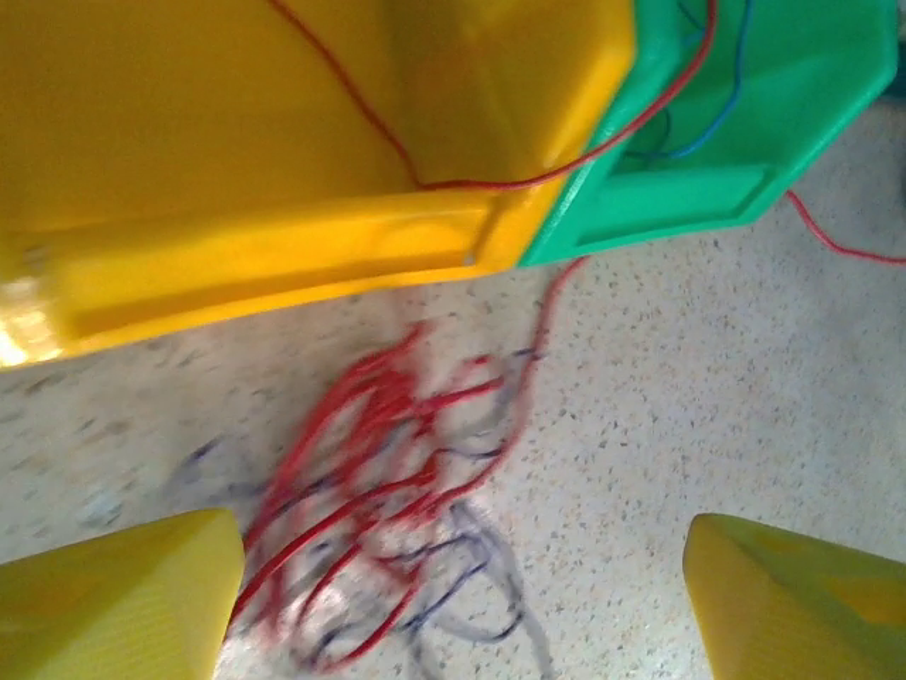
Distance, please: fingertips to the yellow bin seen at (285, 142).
Around 11.1 centimetres to the yellow bin seen at (285, 142).
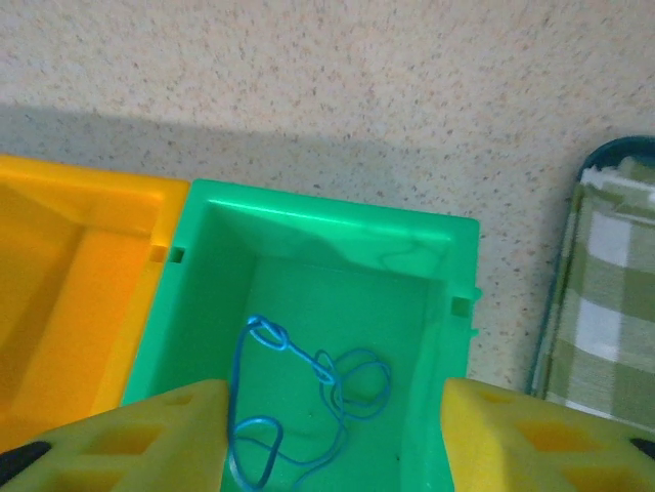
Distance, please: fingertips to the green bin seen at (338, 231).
Around 8.6 centimetres to the green bin seen at (338, 231).
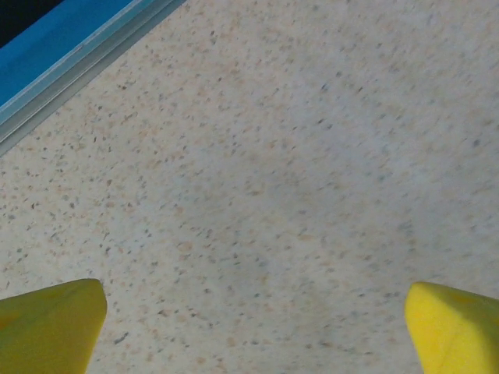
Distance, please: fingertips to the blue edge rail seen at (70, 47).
Around 23.1 centimetres to the blue edge rail seen at (70, 47).
